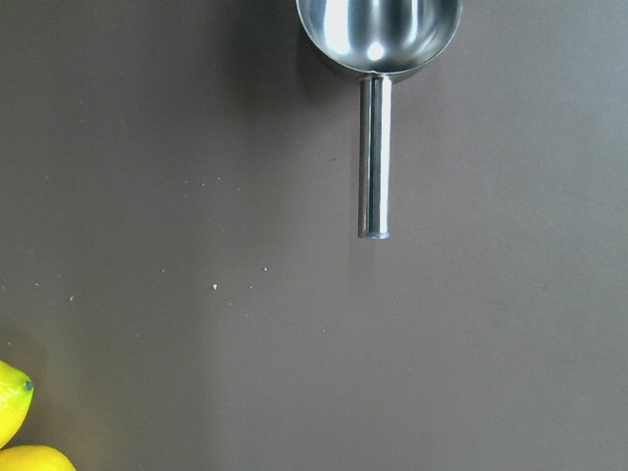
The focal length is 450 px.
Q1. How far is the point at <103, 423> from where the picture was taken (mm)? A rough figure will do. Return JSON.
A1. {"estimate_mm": 321}

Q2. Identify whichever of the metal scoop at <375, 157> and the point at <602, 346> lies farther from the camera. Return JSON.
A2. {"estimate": "point at <602, 346>"}

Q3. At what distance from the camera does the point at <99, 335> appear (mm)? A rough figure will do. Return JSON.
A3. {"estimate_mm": 313}

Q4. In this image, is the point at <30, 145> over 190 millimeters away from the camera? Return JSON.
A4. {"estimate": true}

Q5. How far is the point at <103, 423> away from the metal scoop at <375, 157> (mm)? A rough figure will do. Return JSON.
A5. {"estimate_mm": 263}

